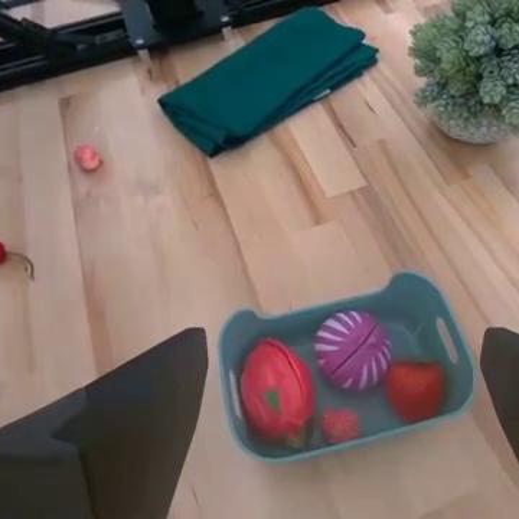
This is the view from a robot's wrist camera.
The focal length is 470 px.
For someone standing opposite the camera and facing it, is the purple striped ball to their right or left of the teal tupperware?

right

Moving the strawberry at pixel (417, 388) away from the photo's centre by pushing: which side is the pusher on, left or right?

left

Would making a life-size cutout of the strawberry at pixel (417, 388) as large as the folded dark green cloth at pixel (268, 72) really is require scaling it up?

yes

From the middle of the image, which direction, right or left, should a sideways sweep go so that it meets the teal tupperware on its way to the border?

right

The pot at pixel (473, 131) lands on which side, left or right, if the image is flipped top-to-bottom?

right

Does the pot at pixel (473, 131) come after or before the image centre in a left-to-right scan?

after

